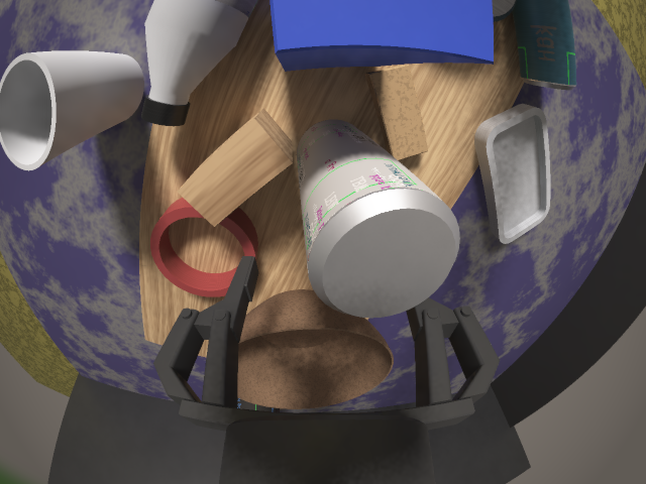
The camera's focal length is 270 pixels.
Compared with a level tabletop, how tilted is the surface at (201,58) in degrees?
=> Around 55°.
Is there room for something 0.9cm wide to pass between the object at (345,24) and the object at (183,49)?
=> Yes.
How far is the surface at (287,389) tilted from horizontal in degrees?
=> Around 69°.
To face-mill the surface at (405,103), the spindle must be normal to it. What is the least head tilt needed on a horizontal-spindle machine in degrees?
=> Around 90°.
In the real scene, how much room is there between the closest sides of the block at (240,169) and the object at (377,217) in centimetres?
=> Around 0.5cm.
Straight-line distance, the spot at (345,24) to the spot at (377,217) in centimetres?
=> Around 5.1cm.
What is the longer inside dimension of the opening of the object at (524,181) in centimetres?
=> Around 12.4cm.
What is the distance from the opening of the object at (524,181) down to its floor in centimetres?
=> Around 1.0cm.
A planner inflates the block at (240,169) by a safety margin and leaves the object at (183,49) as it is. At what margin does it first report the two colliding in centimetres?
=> Around 2.8cm.
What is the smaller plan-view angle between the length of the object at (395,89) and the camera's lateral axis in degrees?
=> Around 71°.
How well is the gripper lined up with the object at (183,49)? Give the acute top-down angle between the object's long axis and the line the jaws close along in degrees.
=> Around 64°.
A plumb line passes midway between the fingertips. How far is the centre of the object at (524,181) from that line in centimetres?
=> Around 20.5cm.
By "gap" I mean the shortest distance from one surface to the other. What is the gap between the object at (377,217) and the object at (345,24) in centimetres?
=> Around 3.7cm.
